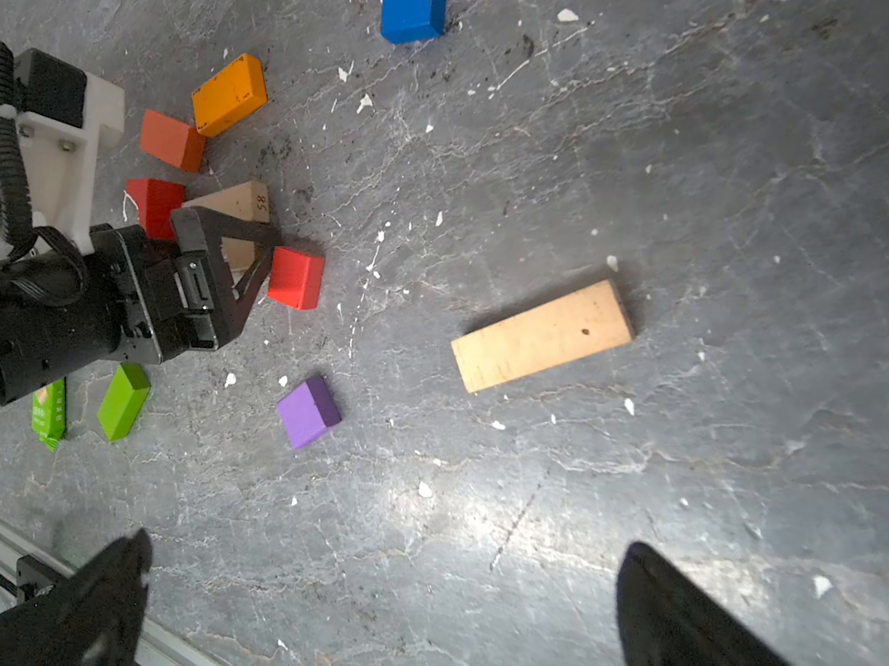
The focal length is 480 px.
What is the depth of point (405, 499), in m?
0.262
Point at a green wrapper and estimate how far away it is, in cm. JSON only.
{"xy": [48, 410], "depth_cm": 46.6}
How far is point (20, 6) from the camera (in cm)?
53.4
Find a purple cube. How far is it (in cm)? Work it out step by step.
Position in the image: (309, 410)
Edge pixels: (283, 425), (333, 397)
Apparent size = sqrt((333 - 283)**2 + (425 - 397)**2) = 57 px
True size ~ 3.5 cm
Depth = focal length * true size / apparent size = 480 * 3.5 / 57 = 29.5 cm
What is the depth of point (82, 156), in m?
0.241
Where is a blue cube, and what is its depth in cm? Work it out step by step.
Position in the image: (413, 3)
Edge pixels: (382, 0), (446, 3)
Apparent size = sqrt((446 - 382)**2 + (3 - 0)**2) = 64 px
True size ~ 3.3 cm
Depth = focal length * true size / apparent size = 480 * 3.3 / 64 = 24.8 cm
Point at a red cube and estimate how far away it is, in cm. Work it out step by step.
Position in the image: (295, 278)
Edge pixels: (290, 307), (300, 252)
Apparent size = sqrt((300 - 290)**2 + (307 - 252)**2) = 56 px
True size ~ 3.1 cm
Depth = focal length * true size / apparent size = 480 * 3.1 / 56 = 26.6 cm
